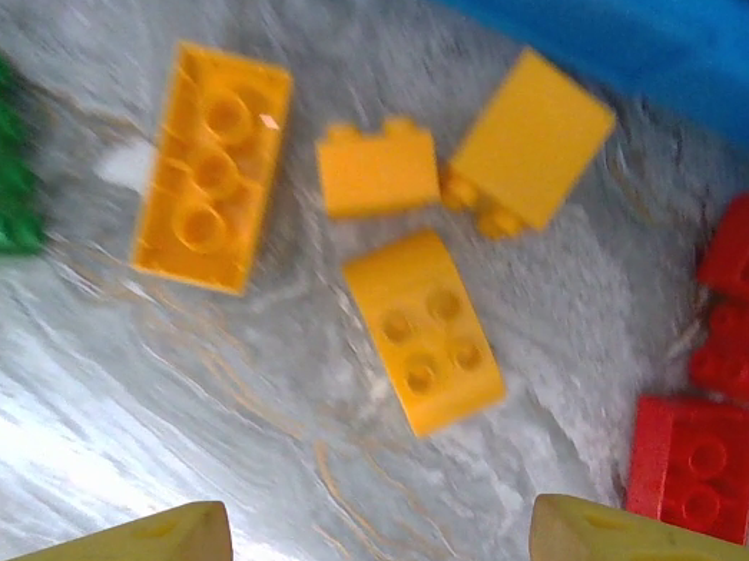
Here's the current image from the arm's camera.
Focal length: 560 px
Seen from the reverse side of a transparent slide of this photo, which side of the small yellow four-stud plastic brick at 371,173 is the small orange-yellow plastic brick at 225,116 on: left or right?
right
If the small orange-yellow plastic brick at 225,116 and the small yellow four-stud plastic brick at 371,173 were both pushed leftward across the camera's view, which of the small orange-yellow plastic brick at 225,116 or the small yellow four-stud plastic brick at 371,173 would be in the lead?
the small orange-yellow plastic brick
